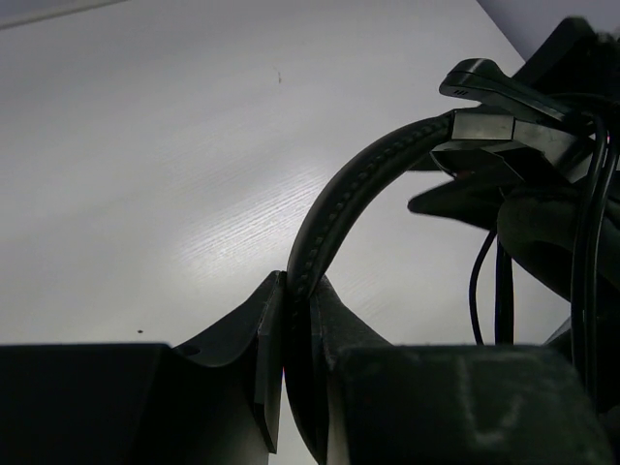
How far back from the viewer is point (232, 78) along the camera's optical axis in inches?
20.21

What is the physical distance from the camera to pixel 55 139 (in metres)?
0.428

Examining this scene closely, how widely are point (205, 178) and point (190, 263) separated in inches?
4.23

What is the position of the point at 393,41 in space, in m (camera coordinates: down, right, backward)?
(-0.320, 0.132, -0.613)

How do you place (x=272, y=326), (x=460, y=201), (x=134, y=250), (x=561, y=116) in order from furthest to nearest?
(x=134, y=250)
(x=460, y=201)
(x=561, y=116)
(x=272, y=326)

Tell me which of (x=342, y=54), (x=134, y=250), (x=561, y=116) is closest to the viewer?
(x=561, y=116)

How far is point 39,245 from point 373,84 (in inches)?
19.01

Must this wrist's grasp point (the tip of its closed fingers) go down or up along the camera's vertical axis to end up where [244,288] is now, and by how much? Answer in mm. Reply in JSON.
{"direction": "down", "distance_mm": 41}

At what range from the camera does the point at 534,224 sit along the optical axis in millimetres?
144

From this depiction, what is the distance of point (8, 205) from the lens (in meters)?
0.394

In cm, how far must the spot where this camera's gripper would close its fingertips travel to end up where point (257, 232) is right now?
31.3

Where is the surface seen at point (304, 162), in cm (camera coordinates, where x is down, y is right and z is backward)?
(-10.0, -1.1, -50.2)

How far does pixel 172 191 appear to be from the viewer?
0.444m

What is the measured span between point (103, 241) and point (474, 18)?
2.335 ft

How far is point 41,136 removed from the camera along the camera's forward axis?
425mm

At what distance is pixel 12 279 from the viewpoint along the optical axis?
0.374 metres

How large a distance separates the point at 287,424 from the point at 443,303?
243mm

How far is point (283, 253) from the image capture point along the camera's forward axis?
456mm

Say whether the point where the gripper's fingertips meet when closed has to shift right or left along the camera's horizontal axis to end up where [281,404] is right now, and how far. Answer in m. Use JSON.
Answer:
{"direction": "left", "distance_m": 0.028}

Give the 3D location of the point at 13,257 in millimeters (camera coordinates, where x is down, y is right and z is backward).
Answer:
(20, -304, -381)

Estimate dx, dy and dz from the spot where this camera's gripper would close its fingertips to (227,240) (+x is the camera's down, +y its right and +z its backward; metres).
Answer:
(-0.013, -0.094, -0.294)

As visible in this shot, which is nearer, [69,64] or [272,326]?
[272,326]

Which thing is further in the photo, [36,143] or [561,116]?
[36,143]

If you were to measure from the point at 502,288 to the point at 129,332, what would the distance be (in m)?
0.354

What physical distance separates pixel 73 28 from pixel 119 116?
0.141 metres

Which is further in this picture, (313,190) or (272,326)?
(313,190)

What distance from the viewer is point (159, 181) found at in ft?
1.456
